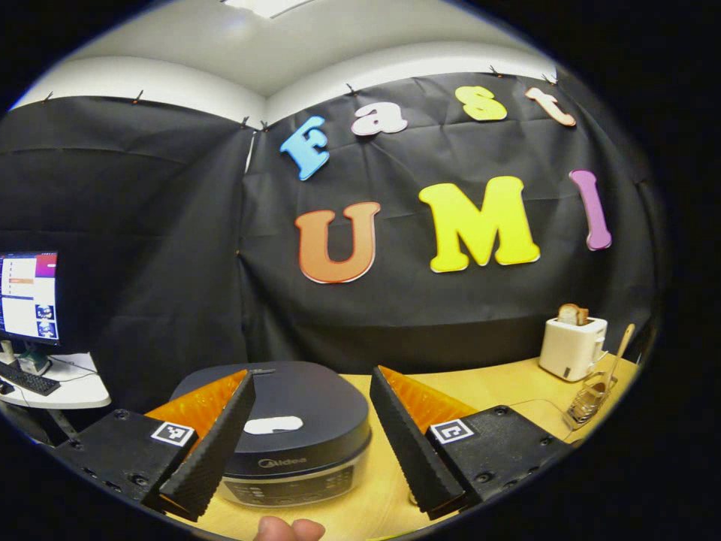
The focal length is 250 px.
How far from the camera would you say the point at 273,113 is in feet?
4.763

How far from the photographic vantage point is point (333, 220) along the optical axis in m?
0.802

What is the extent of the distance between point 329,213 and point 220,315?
60.4 centimetres

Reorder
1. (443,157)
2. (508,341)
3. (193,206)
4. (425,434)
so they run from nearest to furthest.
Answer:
1. (425,434)
2. (508,341)
3. (443,157)
4. (193,206)

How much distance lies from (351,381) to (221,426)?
638 millimetres

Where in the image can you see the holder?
(589, 400)

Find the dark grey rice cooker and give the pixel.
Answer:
[288,421]

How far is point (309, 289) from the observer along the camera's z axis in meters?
0.768

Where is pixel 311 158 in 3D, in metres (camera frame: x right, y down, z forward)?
(-0.183, -0.528, 0.867)

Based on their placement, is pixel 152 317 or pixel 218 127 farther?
pixel 218 127

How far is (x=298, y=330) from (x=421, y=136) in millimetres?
870

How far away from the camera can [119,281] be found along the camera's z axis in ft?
1.708

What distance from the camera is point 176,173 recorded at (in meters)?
0.679

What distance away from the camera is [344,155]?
812mm

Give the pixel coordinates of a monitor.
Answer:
[19, 297]

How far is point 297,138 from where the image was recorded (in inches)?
35.42

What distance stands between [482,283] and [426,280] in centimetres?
16.5

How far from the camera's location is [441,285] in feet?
2.117

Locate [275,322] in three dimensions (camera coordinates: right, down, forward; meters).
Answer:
(-0.306, 0.218, 0.807)

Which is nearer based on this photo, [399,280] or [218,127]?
[399,280]
